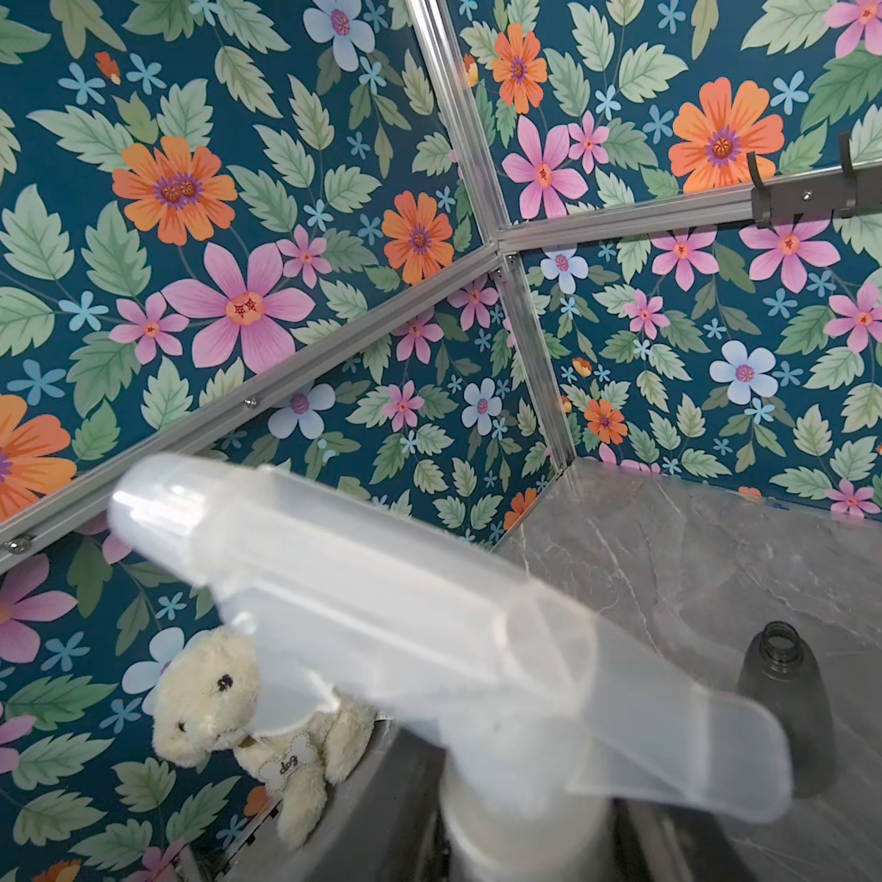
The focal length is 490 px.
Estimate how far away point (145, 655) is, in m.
0.51
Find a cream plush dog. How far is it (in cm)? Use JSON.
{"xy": [210, 684], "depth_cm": 49.4}
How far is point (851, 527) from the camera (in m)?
0.61
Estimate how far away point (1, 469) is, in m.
0.41
